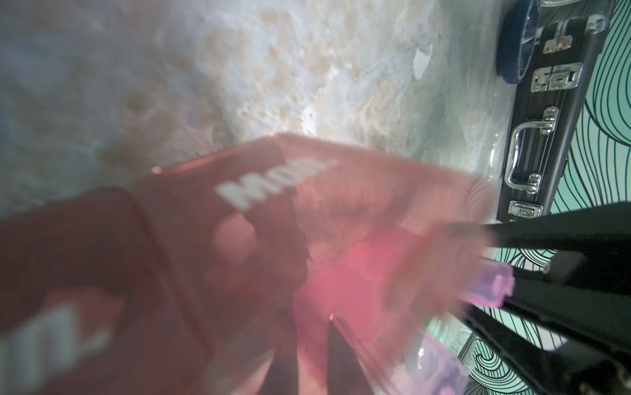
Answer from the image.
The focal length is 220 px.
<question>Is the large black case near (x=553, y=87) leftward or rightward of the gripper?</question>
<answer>Right.</answer>
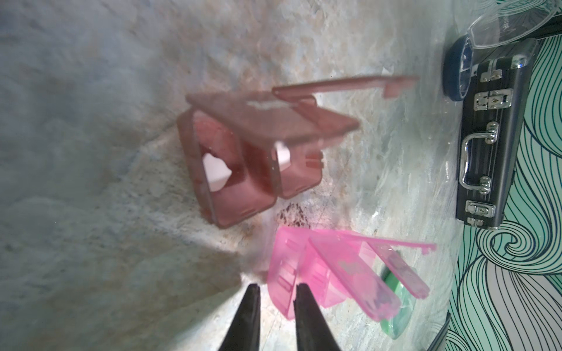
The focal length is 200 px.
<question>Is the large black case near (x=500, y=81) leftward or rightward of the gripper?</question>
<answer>Right.</answer>
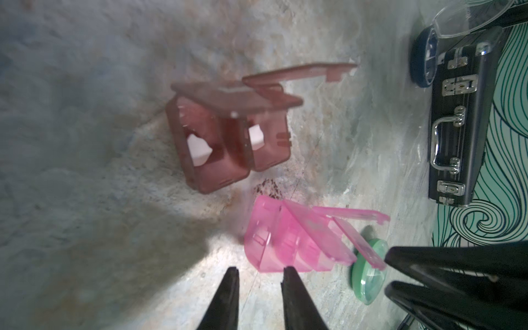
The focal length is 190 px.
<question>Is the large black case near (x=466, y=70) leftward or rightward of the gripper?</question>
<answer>Right.</answer>
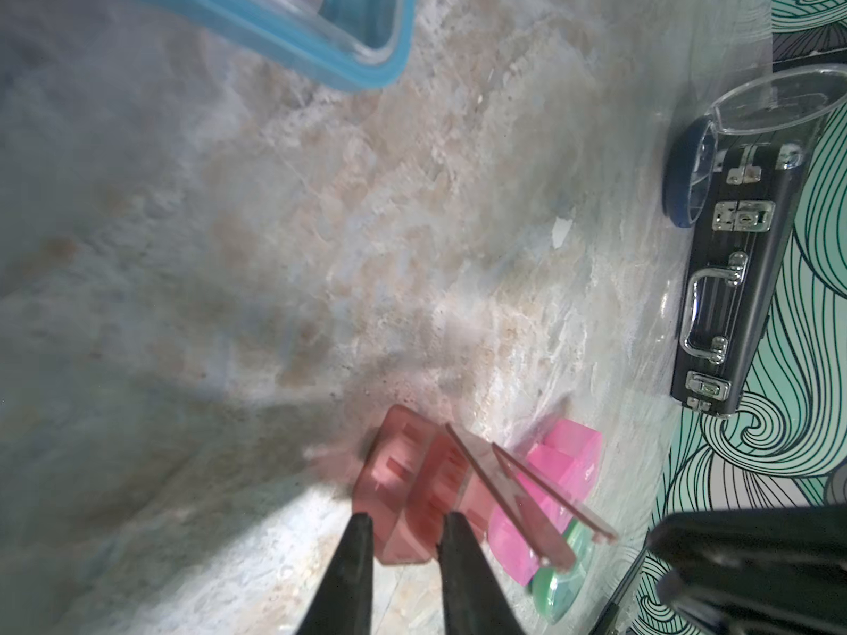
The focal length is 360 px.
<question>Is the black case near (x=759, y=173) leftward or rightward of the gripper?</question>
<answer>Right.</answer>
